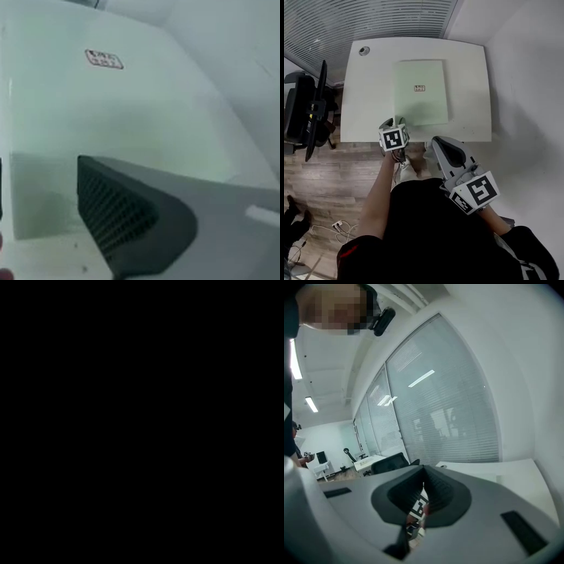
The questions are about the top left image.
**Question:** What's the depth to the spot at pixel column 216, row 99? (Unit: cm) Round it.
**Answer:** 54cm.

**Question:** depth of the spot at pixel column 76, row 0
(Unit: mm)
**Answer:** 484mm.

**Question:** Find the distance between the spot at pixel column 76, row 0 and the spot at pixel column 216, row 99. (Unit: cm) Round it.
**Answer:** 48cm.

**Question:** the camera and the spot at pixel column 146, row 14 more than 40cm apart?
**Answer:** Yes.

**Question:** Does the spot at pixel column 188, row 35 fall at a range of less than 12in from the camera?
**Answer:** No.

